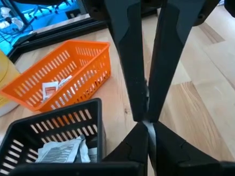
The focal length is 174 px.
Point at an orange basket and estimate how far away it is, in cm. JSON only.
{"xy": [63, 70], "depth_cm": 34.0}
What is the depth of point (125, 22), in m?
0.08
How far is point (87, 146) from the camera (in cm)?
21.4
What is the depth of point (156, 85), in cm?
9.4
